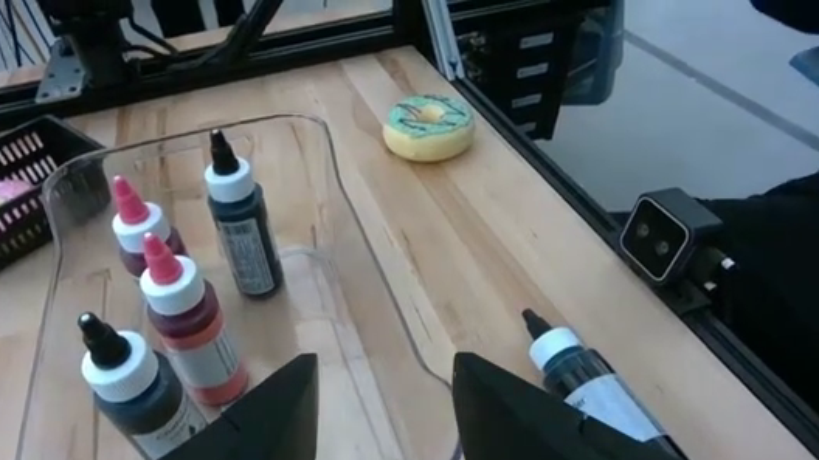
Input: So that the arms' paths don't cross, which object should the right-hand arm in the image handle, the donut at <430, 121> or the white cap at <120, 381>?
Output: the donut
Input: If the lens is focused on the donut, should I tell the photographer to turn the focus nearer or farther to sharpen the white cap at <120, 381>?
Output: nearer
Input: In a left-right flipped copy of this picture, which side would the white cap at <120, 381> be on relative to the donut, right or left?
Output: right
Input: Camera's-eye view: which sideways move, right or left, would carry the gripper clear of the bottle at <238, 206>?
Output: right
Input: Flicking between left and right images of a stereo camera here, which would appear to jump less: the bottle at <238, 206> or the donut?
Output: the donut
Input: Which direction of camera yaw, right or left, would bring the bottle at <238, 206> closer to the middle of the image?
Output: left
